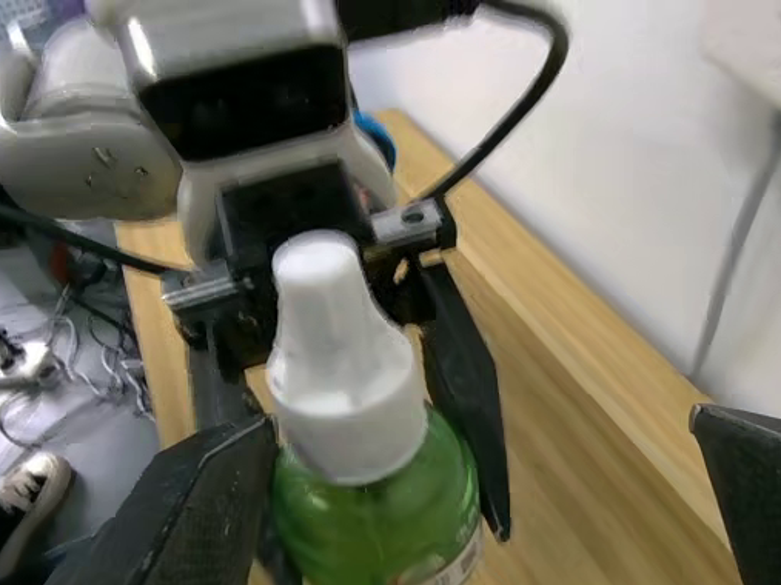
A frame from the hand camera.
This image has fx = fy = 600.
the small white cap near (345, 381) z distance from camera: 3.8 inches
